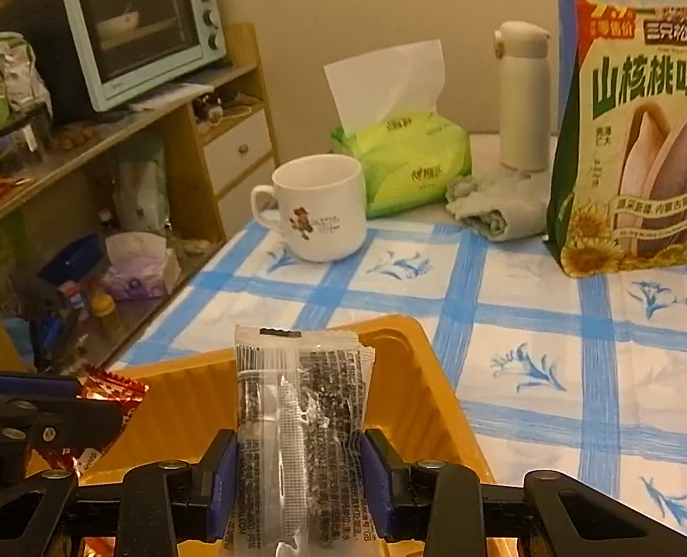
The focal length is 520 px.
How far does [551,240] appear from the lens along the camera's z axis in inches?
18.62

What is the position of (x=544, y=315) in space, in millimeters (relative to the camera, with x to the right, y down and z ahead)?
(165, 28, 410)

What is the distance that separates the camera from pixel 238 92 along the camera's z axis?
1225 millimetres

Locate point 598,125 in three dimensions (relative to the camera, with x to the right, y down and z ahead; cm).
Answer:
(19.7, -12.0, 35.9)

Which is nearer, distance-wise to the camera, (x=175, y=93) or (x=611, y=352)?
(x=611, y=352)

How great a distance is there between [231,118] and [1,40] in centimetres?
57.3

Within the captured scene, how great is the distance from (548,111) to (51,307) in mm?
905

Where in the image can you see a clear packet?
(301, 433)

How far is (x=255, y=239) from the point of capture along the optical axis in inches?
22.21

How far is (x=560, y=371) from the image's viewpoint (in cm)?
35.6

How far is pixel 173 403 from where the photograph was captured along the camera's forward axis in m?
0.311

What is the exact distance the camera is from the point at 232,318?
1.477 ft

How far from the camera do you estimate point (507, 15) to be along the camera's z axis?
98.3cm

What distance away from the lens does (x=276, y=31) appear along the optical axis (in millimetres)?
1190

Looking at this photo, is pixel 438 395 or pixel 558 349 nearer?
pixel 438 395

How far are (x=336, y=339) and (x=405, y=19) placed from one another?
110.1cm

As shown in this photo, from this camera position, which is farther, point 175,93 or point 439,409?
point 175,93

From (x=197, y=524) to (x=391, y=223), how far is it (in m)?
0.494
